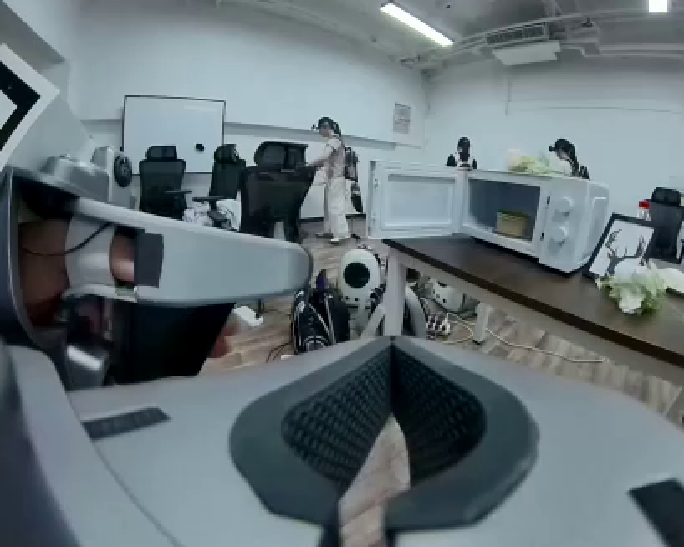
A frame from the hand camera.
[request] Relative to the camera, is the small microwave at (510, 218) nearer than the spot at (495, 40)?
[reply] Yes.
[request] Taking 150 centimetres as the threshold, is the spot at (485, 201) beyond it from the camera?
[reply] No.
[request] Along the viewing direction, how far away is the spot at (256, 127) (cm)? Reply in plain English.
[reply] Seen from the camera, the spot at (256, 127) lies at a depth of 297.6 centimetres.
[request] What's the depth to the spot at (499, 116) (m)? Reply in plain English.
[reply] The distance from the camera to the spot at (499, 116) is 3.115 metres.
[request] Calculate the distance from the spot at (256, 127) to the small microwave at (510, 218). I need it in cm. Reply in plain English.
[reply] The direct distance between the spot at (256, 127) and the small microwave at (510, 218) works out to 332.9 centimetres.
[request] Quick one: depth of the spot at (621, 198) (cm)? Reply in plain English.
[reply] In this image, the depth of the spot at (621, 198) is roughly 194.1 centimetres.
